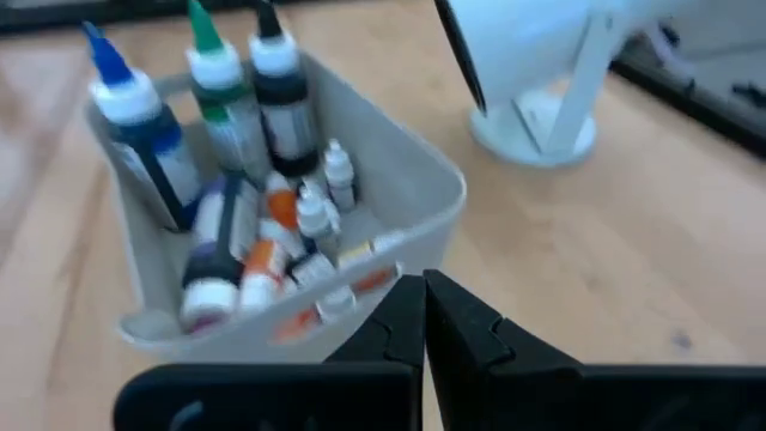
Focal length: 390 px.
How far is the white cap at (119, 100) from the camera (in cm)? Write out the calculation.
Physical size: about 2.8 cm
Endpoints: (99, 106), (155, 90)
Size in pixels = sqrt((155 - 99)^2 + (106 - 90)^2) = 58 px
Depth = focal length * physical size / size in pixels = 390 * 2.8 / 58 = 18.8 cm
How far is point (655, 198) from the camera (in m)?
0.28
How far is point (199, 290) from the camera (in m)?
0.19
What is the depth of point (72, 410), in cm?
18.2
